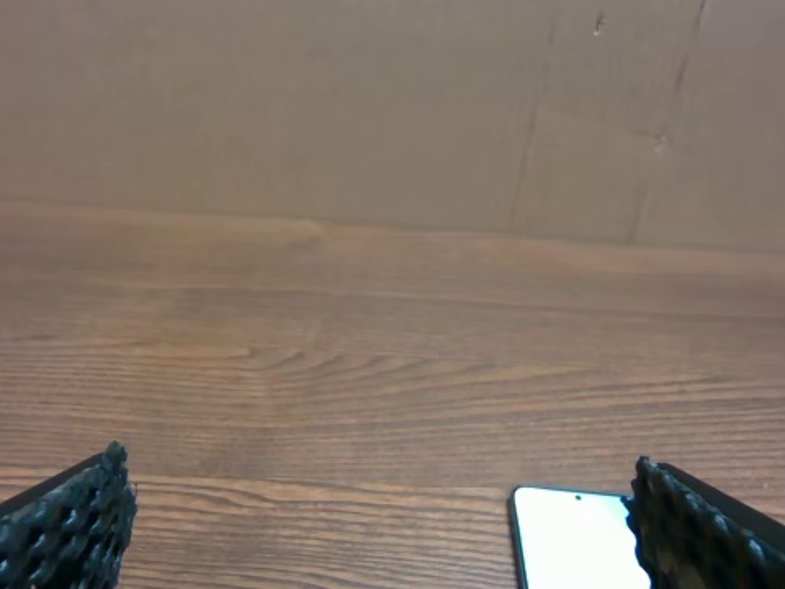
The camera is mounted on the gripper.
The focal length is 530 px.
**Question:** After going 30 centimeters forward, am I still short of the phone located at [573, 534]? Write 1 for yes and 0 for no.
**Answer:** 0

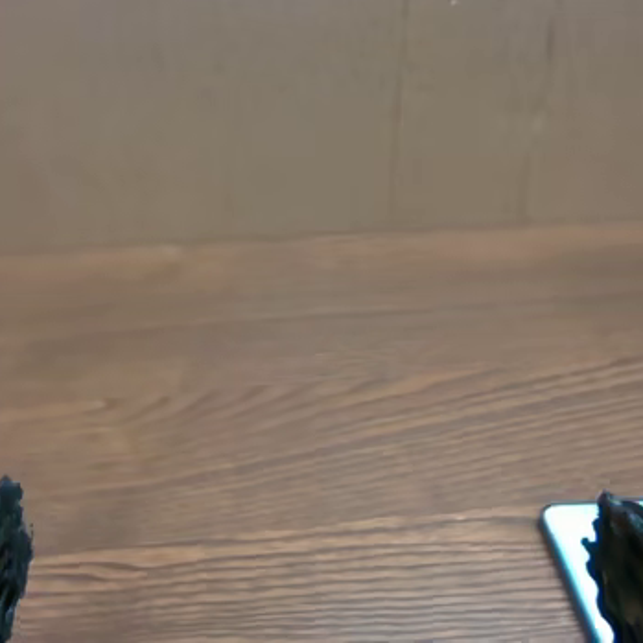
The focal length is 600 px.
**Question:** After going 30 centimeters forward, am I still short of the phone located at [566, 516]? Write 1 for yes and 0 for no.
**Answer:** 0

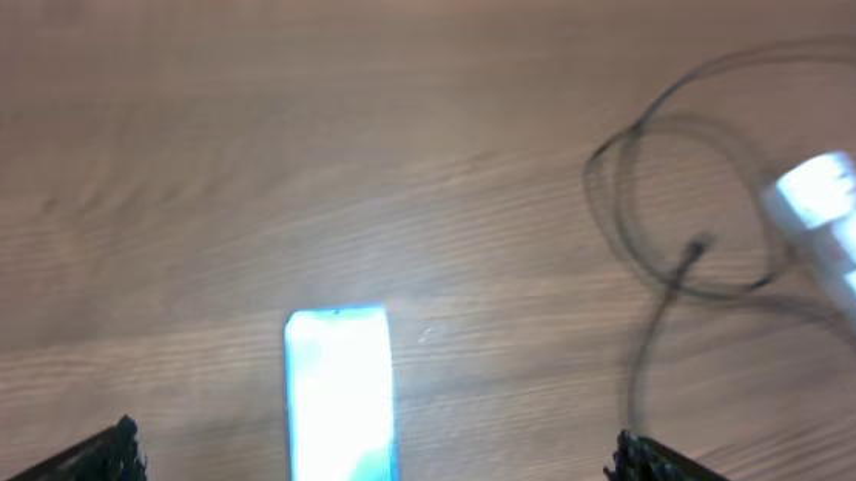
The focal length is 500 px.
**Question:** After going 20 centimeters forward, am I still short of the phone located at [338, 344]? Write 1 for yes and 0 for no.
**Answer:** 1

